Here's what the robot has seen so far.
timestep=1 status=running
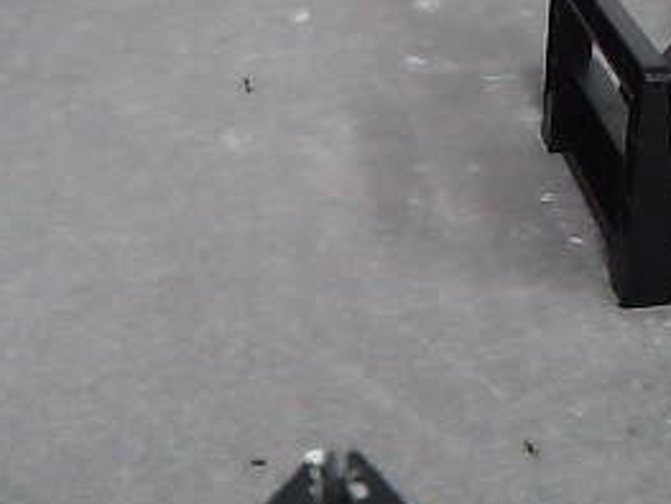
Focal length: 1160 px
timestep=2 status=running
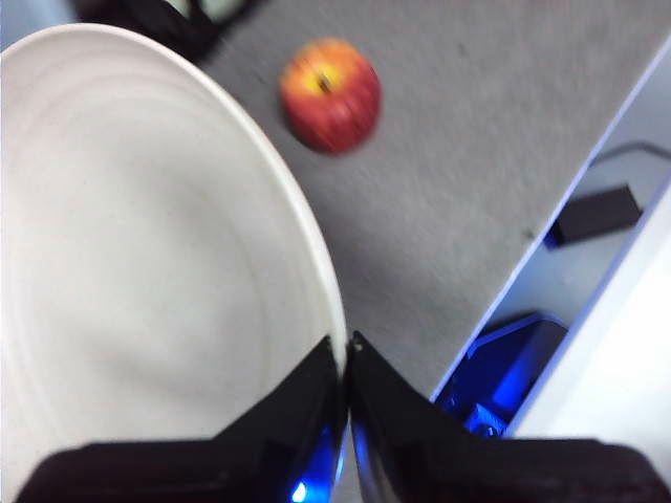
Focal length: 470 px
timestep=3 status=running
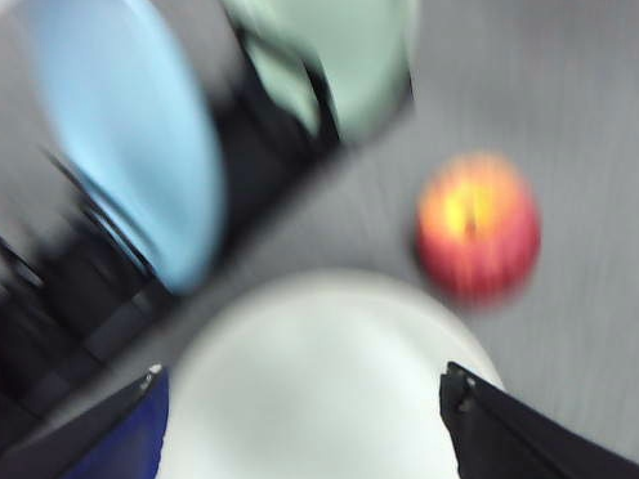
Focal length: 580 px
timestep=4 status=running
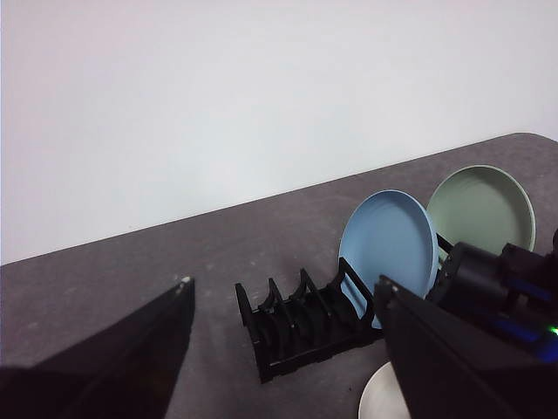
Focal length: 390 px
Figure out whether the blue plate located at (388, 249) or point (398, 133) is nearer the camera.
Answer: blue plate located at (388, 249)
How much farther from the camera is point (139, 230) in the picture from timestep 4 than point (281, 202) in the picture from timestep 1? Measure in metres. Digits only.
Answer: 0.452
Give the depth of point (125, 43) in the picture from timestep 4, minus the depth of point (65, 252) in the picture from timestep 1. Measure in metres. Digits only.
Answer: 0.304
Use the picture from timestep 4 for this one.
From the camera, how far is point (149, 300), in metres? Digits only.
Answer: 0.683
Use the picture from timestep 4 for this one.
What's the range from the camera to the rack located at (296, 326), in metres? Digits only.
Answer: 0.580
